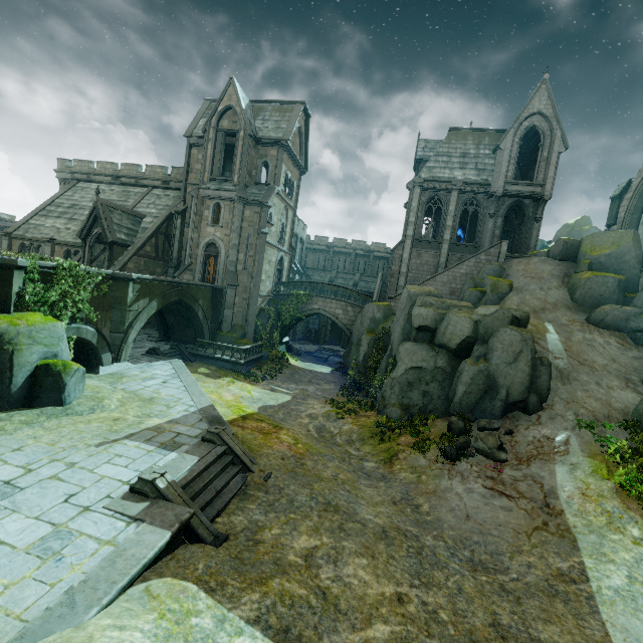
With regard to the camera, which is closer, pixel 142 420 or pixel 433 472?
pixel 142 420

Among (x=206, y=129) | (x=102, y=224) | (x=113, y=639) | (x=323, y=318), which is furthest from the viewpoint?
(x=323, y=318)

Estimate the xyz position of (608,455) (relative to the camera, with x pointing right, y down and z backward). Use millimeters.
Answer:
(10393, 4860, -11648)

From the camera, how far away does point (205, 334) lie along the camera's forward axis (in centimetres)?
2458

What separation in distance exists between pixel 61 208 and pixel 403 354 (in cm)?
3521

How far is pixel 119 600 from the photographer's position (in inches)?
209

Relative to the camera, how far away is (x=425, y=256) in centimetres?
3014

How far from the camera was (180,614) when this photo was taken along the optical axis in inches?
208

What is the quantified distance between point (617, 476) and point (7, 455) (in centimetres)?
1841

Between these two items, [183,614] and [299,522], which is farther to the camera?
[299,522]

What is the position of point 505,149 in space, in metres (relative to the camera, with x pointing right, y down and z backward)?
(15.73, -14.70, -27.44)

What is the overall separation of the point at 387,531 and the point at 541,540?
4734 millimetres

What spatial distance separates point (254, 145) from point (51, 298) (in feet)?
70.2

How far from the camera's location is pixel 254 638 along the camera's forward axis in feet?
17.6

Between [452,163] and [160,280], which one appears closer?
[160,280]

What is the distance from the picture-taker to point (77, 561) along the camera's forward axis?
18.8 feet

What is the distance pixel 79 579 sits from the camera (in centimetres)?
537

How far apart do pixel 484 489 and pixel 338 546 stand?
21.1ft

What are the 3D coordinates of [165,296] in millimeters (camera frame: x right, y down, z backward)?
(-9506, -1498, -19562)

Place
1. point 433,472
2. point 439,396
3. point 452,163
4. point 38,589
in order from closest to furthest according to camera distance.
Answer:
point 38,589 → point 433,472 → point 439,396 → point 452,163

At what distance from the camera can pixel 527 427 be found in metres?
13.6

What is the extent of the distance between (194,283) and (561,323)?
76.2 ft

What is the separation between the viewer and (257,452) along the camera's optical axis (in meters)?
11.4
